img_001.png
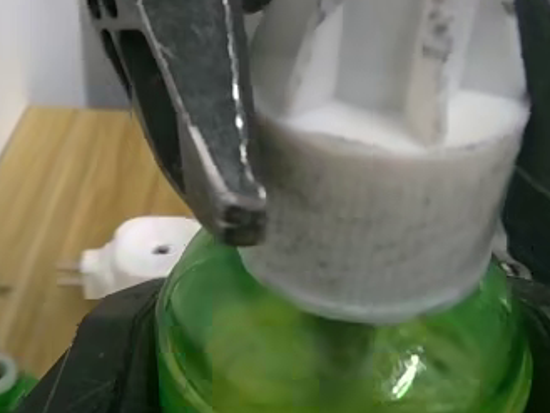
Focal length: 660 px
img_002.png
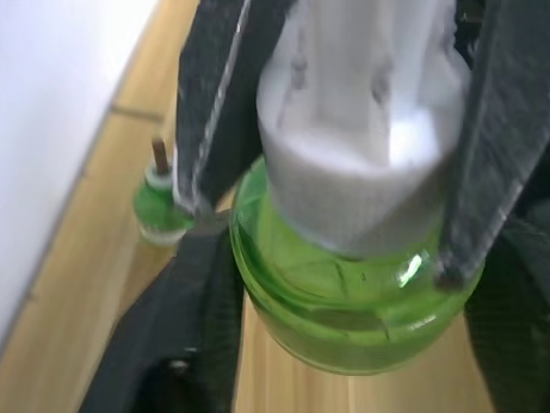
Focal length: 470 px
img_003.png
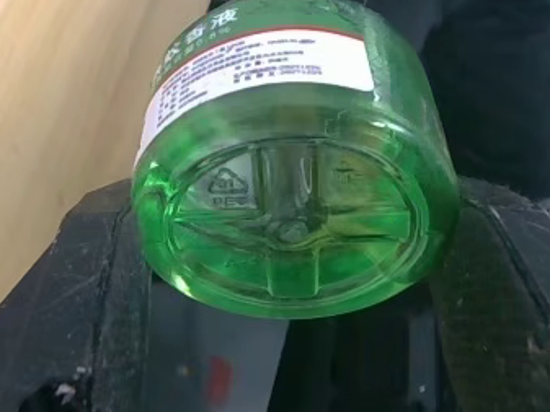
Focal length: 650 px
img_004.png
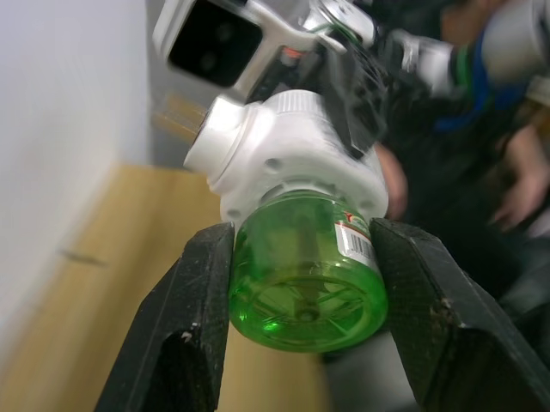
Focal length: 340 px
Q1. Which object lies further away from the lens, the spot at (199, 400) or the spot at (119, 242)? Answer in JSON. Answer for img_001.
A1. {"value": "spot at (119, 242)"}

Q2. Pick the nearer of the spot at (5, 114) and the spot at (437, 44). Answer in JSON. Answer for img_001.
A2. {"value": "spot at (437, 44)"}

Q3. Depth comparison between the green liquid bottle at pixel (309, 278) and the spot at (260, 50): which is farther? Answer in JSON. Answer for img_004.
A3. {"value": "spot at (260, 50)"}

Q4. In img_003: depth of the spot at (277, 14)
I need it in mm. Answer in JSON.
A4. {"value_mm": 93}

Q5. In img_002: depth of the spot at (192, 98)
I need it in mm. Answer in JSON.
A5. {"value_mm": 62}

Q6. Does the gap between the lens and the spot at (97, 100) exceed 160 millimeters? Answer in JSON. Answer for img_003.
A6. {"value": true}

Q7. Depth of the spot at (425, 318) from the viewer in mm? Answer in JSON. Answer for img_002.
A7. {"value_mm": 74}

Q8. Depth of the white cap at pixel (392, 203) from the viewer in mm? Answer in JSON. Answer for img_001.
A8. {"value_mm": 57}

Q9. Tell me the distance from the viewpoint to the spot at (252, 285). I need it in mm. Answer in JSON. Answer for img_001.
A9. {"value_mm": 63}

